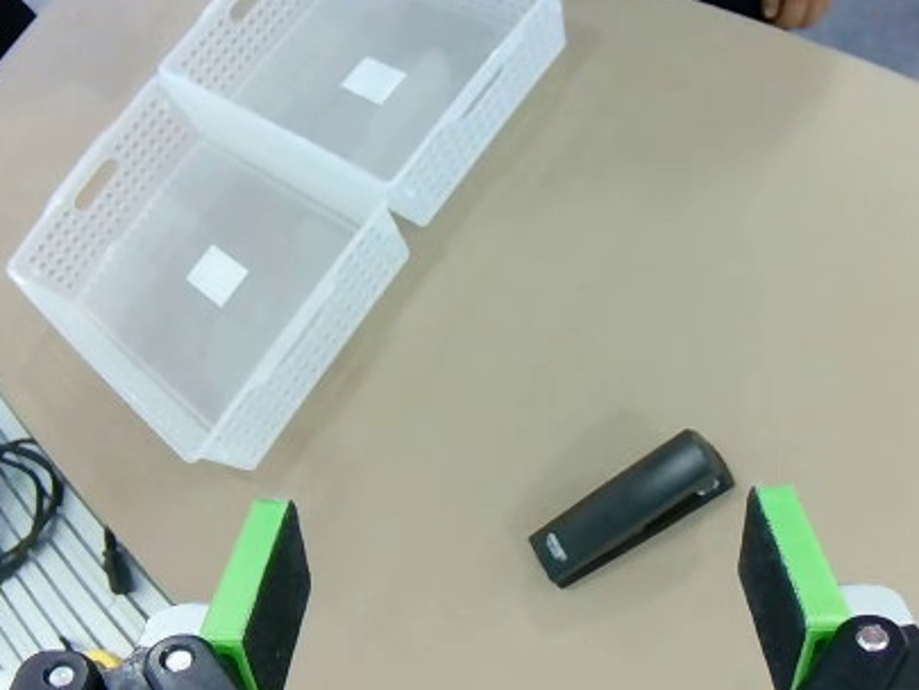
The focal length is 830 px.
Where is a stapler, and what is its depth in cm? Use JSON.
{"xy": [631, 507], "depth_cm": 42.4}
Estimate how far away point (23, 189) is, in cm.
75.6
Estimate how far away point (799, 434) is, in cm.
46.6
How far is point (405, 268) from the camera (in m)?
0.59
